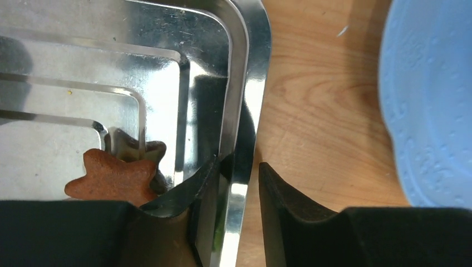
The shiny metal tray seen at x=245, y=83 is fixed in place; which horizontal direction should the brown star seen at x=111, y=178 be shifted to reach it? Right.
Please state whether the brown star seen at x=111, y=178 is down or up from the shiny metal tray seen at x=245, y=83 in the image frame. Down.
